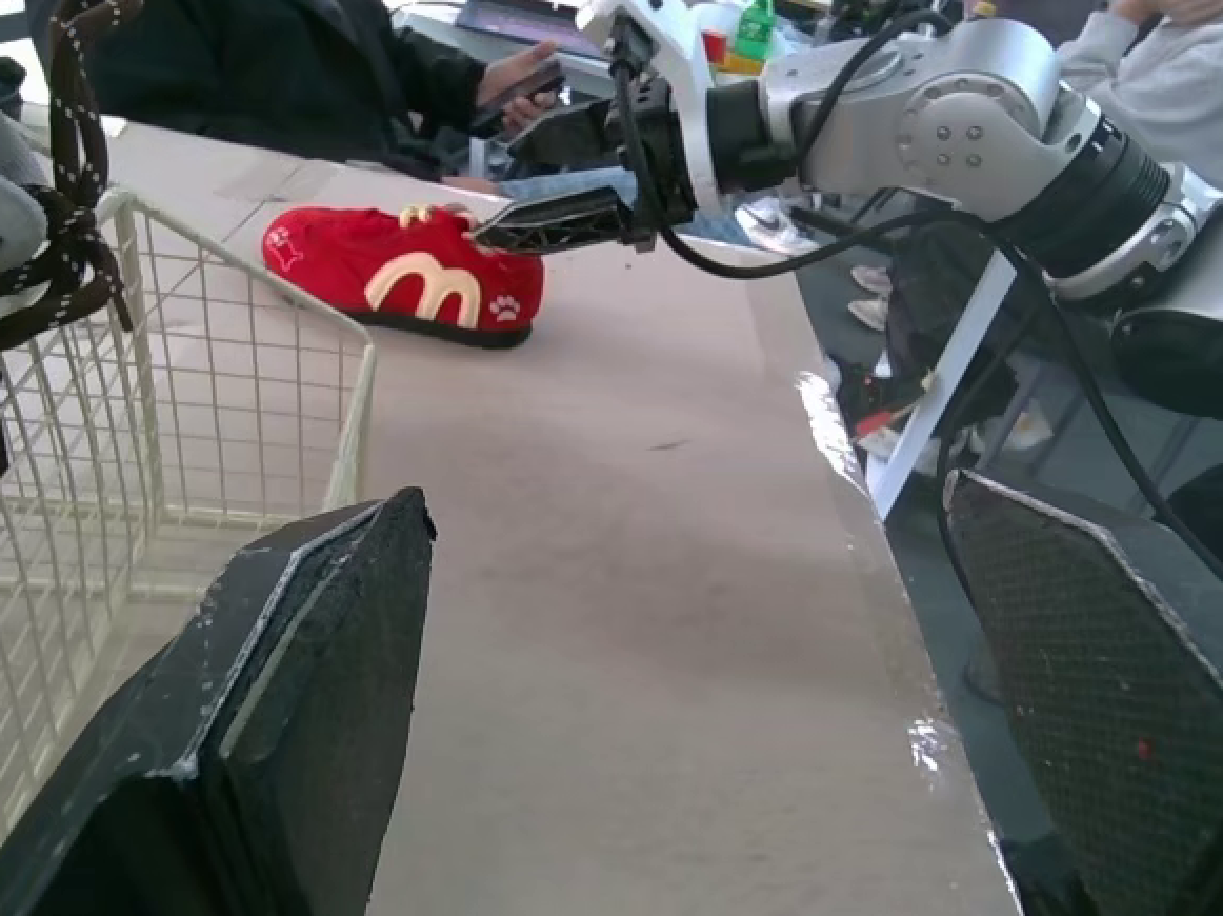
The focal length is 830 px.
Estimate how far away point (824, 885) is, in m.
0.250
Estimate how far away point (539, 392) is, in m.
0.449
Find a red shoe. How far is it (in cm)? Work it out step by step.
Pixel: (401, 285)
Edges: (265, 235), (541, 292)
Span in the image = √((541 − 265)² + (292 − 235)²) = 282 px
Real span ≈ 15.8 cm
Depth = focal length × real span / span in the image = 830 × 15.8 / 282 = 46.5 cm
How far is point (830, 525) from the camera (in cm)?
39.6
